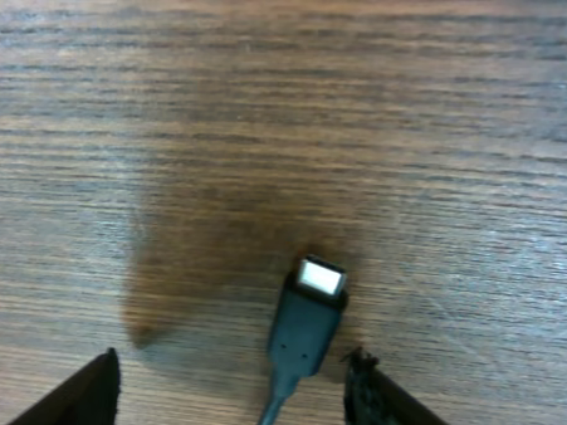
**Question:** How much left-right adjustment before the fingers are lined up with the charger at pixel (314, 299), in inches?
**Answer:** right 0.6

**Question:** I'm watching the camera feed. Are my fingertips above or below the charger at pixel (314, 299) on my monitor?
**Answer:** below

